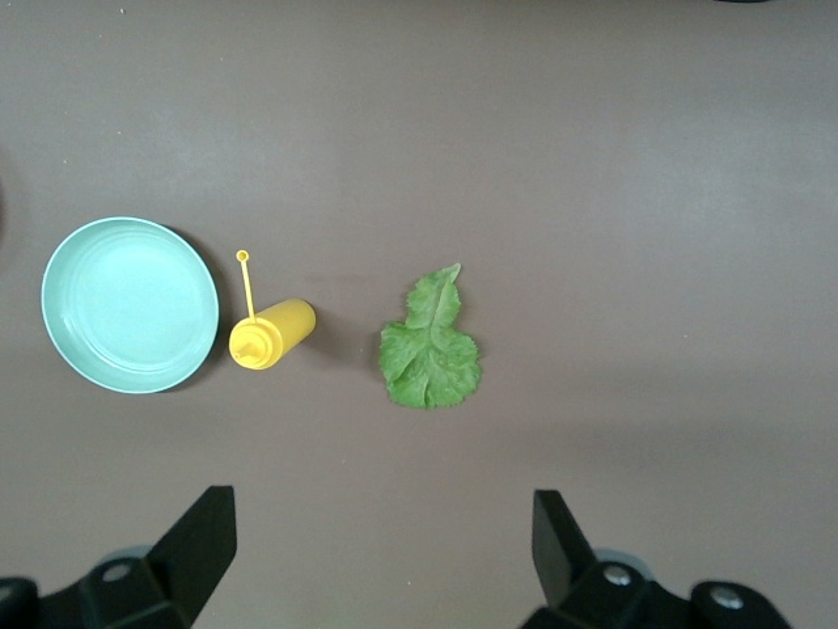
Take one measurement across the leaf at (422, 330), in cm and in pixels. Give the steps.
Real span ≈ 14.1 cm
Edge pixels: (414, 289), (439, 406)
Span in the image = √((439 − 414)² + (406 − 289)²) = 120 px
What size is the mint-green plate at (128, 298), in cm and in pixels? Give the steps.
Real span ≈ 19.6 cm
Edge pixels: (42, 305), (218, 305)
Span in the image = 218 − 42 = 176 px
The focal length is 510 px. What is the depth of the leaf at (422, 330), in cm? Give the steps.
Depth = focal length × real span / span in the image = 510 × 14.1 / 120 = 59.9 cm
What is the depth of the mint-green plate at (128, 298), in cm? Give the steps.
Depth = focal length × real span / span in the image = 510 × 19.6 / 176 = 56.8 cm
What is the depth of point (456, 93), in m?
0.544
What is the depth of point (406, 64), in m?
0.540
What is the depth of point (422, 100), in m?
0.546
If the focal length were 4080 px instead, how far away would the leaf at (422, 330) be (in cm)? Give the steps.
Depth = focal length × real span / span in the image = 4080 × 14.1 / 120 = 479.4 cm
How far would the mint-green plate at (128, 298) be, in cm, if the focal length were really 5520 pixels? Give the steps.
Depth = focal length × real span / span in the image = 5520 × 19.6 / 176 = 614.7 cm
